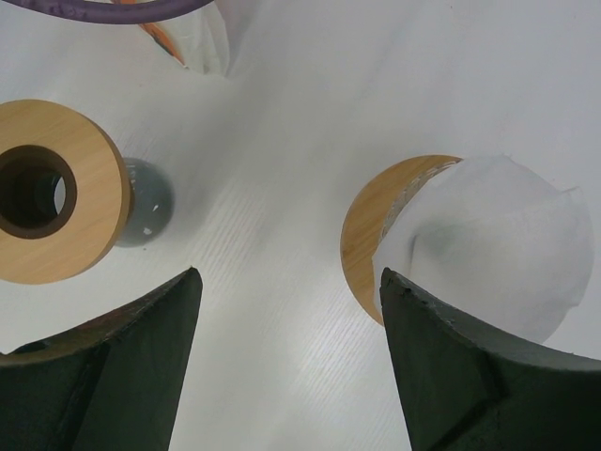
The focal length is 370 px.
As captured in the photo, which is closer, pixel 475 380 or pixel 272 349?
pixel 475 380

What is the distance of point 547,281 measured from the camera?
16.5 centimetres

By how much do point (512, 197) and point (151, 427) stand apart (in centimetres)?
16.4

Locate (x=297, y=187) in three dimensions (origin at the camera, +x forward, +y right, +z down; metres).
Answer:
(0.377, -0.003, -0.042)

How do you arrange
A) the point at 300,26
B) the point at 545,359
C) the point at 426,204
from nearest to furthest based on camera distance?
the point at 545,359 < the point at 426,204 < the point at 300,26

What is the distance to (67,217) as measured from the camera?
0.236 m

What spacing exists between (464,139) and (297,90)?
0.179 m

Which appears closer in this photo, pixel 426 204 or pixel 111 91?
pixel 426 204

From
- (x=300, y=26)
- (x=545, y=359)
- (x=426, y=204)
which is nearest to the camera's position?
(x=545, y=359)

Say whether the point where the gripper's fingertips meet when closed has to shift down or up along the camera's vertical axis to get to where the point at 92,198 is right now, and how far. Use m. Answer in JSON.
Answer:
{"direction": "up", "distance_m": 0.039}

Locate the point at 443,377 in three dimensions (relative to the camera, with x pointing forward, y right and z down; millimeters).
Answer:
(87, 34, 35)

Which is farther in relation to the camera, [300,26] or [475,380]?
[300,26]

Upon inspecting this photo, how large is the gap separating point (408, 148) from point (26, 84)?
398mm

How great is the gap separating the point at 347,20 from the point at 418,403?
1.236 feet

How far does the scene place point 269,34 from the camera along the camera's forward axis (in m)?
0.374

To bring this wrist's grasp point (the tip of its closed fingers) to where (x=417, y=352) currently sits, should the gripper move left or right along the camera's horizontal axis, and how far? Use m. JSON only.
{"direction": "right", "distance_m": 0.037}

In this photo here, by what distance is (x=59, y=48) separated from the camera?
14.70 inches

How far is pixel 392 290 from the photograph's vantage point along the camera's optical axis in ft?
0.428

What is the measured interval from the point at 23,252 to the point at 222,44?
0.242 metres

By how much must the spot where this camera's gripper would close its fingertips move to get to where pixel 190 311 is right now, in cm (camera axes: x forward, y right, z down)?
(-1.7, -3.6, 1.0)

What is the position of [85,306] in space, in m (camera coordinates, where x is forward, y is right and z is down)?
(0.379, -0.223, 0.081)

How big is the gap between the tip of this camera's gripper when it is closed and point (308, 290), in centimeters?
23.5

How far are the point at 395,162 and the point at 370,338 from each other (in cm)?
18.4

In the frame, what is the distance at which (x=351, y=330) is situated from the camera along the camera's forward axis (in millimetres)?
381

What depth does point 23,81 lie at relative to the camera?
1.227 ft

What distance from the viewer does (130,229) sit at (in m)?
0.376

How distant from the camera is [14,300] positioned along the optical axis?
1.244ft
